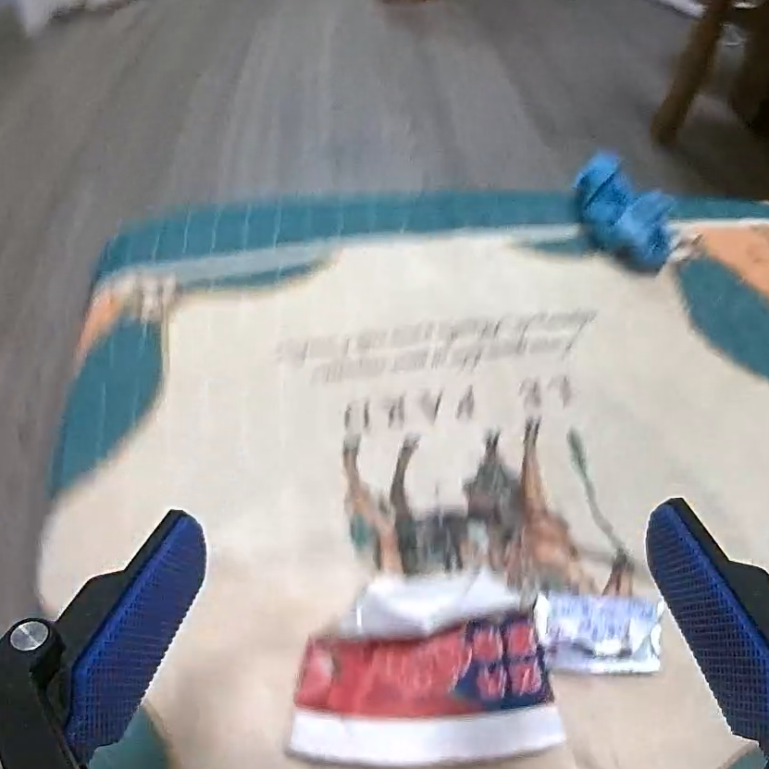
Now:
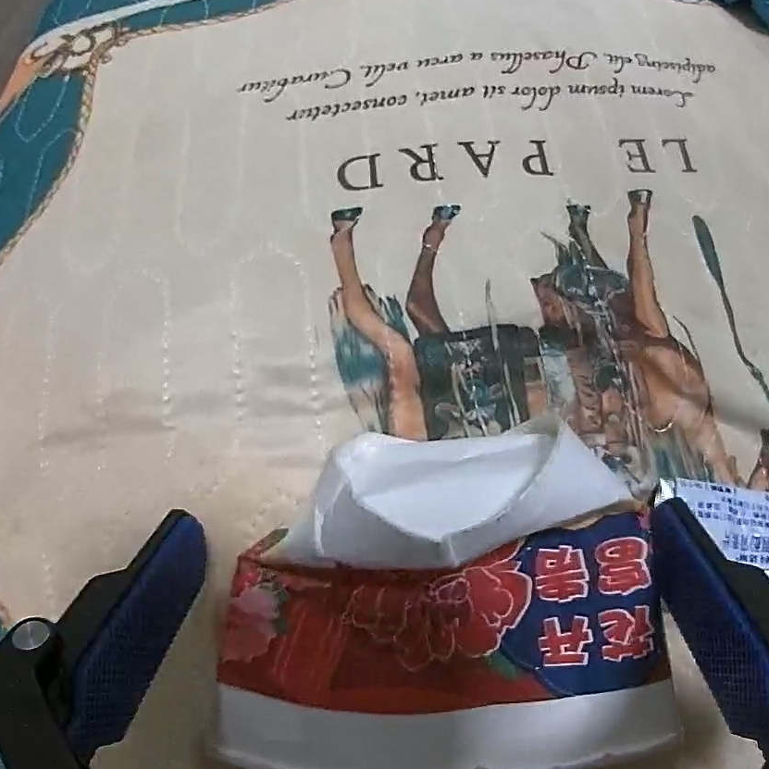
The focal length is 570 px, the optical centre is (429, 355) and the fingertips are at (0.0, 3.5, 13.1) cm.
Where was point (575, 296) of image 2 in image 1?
[488, 491]
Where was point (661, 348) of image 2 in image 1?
[541, 519]
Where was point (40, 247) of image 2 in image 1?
[147, 456]
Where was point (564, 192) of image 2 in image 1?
[484, 423]
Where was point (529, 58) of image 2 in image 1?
[465, 325]
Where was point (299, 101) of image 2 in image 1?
[316, 360]
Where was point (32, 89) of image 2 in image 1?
[118, 329]
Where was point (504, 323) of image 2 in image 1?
[446, 510]
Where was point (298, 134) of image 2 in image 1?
[317, 385]
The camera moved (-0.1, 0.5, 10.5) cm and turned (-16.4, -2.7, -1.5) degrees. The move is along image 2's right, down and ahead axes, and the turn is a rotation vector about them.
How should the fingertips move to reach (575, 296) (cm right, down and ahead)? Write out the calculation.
In image 1: (488, 491)
Lens distortion: small
Without the rotation = (488, 491) rotated by (16.4, 2.7, 1.5) degrees = (512, 327)
Parallax in x = 512 − 575 = -63 px
Pixels from centre = 512 − 429 = 83 px
Depth = (focal length × move right − pixels from centre × move ahead) / parallax = (570 × (-0.1) − 83 × 10.5) / (-63) = (-57 − 871.5) / (-63) = -928.5 / (-63) = 14.7 cm
Right of the camera ≈ 3.9 cm
Down from the camera ≈ -1.6 cm
Offset = (right, down, depth) − fingertips = (3.9, -1.6, 14.7) − (0.0, 3.5, 13.1) = (3.9, -5.1, 1.6) cm
If I closed now, would that point be between the fingertips? no
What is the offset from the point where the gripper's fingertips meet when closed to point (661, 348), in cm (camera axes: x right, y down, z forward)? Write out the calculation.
In image 1: (541, 519)
Lens distortion: too large to triangulate
Depth by eye ≈ 14.0 cm
Right of the camera ≈ 6.0 cm
Down from the camera ≈ -0.2 cm
Offset = (right, down, depth) − fingertips = (6.0, -0.2, 14.0) − (0.0, 3.5, 13.1) = (6.0, -3.7, 0.9) cm
If I closed now, would that point be between the fingertips? no
